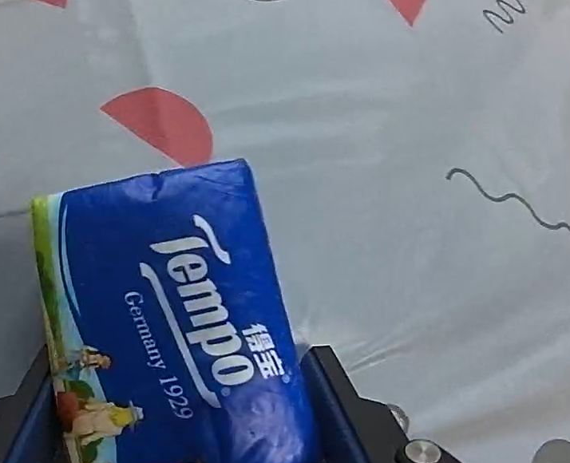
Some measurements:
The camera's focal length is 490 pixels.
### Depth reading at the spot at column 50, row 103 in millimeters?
Approx. 137mm

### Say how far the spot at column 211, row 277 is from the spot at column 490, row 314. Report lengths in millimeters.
Approx. 90mm

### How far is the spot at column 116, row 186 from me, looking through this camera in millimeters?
Approx. 103mm

